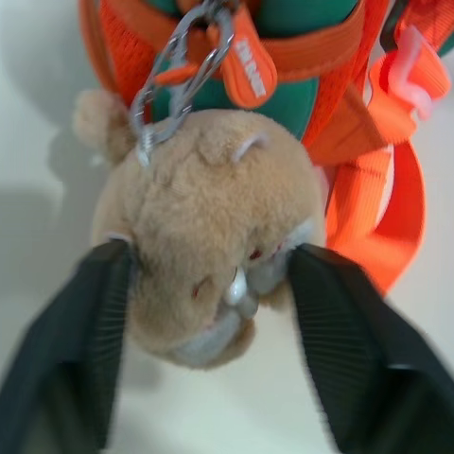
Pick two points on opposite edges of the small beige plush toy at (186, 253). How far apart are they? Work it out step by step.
True size ≈ 7.2 cm
Opposite edges: (171, 362), (208, 109)
Size in the image = √((208 − 171)² + (362 − 109)²) = 256 px
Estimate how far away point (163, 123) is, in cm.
10.0
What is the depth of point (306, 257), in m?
0.090
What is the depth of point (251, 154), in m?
0.093
